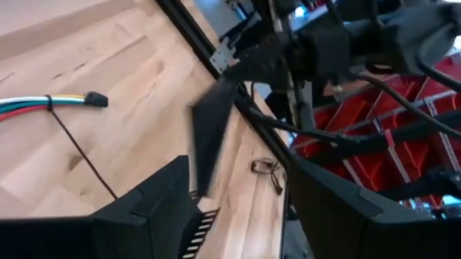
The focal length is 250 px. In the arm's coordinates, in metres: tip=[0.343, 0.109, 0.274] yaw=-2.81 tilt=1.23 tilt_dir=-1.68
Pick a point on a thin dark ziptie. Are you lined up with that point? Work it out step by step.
Thin dark ziptie: at (86, 159)
Spot straight below the gripper: (18, 252)
Offset right in the image ≈ 0.027 m
Offset up in the image ≈ 0.116 m
Image right, in the arm's axes = (cos(yaw), sin(yaw)) = (cos(-2.81), sin(-2.81)) = (-0.946, -0.326)
Image up, in the arm's axes = (-sin(yaw), cos(yaw)) = (0.326, -0.946)
Move = offset right × image right + offset up × image up = 0.027 × (-0.946, -0.326) + 0.116 × (0.326, -0.946) = (0.012, -0.119) m
Target = tip + move = (0.343, 0.109) + (0.012, -0.119) = (0.355, -0.010) m
Length of the move = √(0.012² + (-0.119)²) = 0.120 m
Lined up (within 0.02 m)? 0.120 ≥ 0.02, so no
